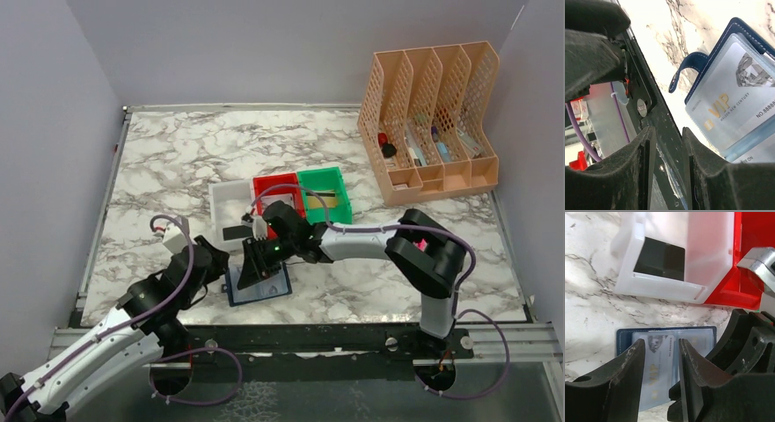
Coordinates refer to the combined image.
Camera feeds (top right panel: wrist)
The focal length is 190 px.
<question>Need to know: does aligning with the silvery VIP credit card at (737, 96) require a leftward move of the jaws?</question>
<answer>no</answer>
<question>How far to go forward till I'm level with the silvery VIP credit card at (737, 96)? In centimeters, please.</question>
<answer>1.7 cm or so.</answer>
